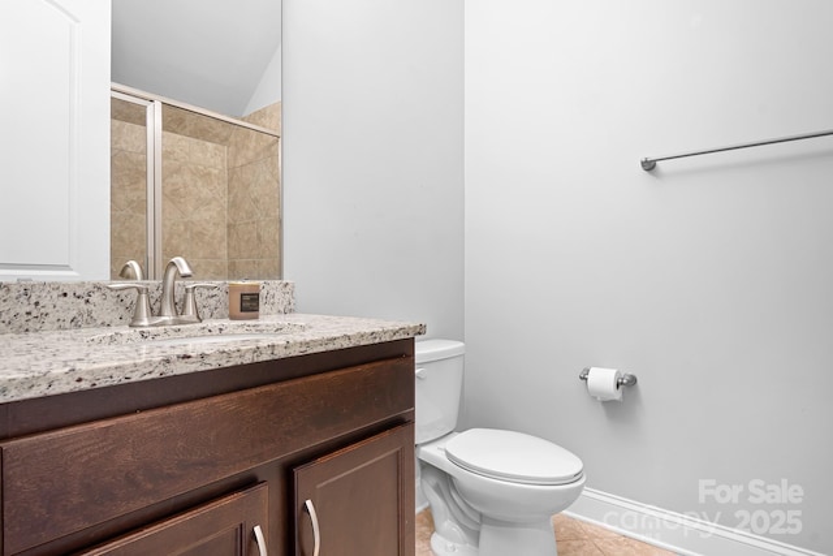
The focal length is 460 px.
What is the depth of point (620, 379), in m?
1.758
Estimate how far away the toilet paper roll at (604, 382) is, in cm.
174.4
